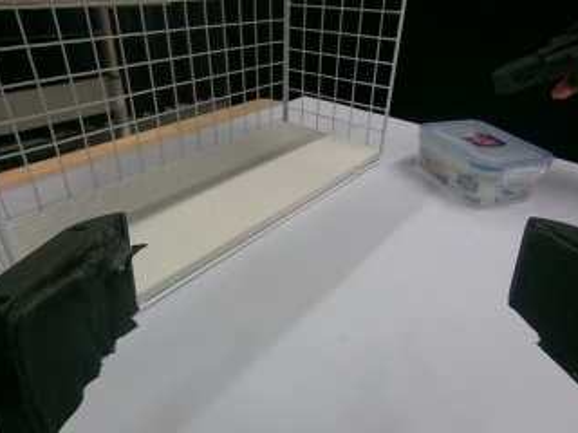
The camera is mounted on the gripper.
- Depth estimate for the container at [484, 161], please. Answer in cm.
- Somewhere near 37.9 cm.
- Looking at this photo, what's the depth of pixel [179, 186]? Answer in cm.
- 38.5 cm.
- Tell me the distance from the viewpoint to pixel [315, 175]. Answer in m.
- Depth: 0.417 m.
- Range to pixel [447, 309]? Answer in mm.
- Its depth is about 278 mm.
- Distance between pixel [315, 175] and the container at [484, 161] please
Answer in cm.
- approx 16.6 cm
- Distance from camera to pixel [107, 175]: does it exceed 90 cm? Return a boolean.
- false
